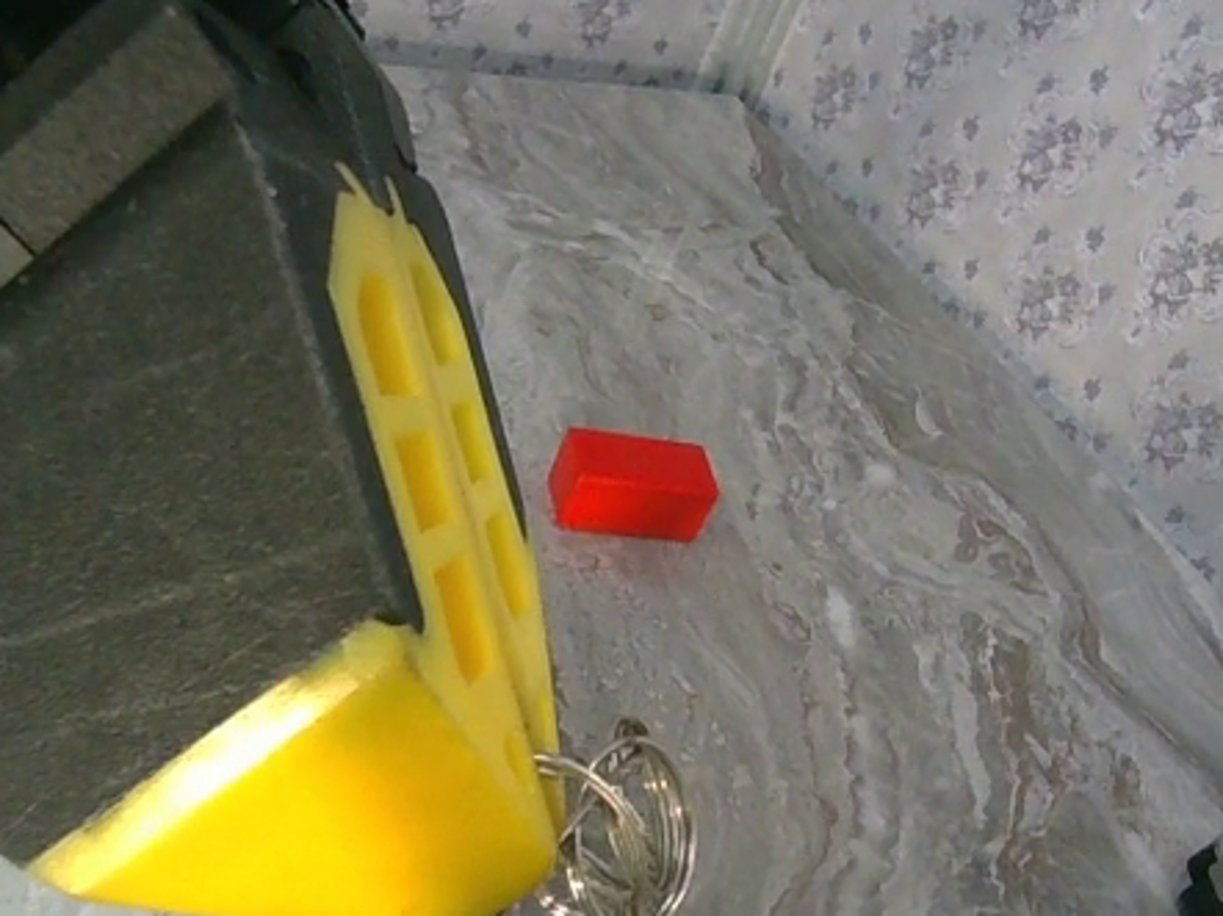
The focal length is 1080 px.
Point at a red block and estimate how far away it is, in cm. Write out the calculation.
Position in the image: (618, 485)
Edge pixels: (552, 475), (714, 497)
Span in the image = sqrt((714 - 552)**2 + (497 - 475)**2) = 163 px
Physical span ~ 6.4 cm
Depth = focal length * physical span / span in the image = 1080 * 6.4 / 163 = 42.4 cm
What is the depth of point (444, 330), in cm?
10.8
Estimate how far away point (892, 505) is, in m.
0.52
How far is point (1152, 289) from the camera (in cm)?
60.8
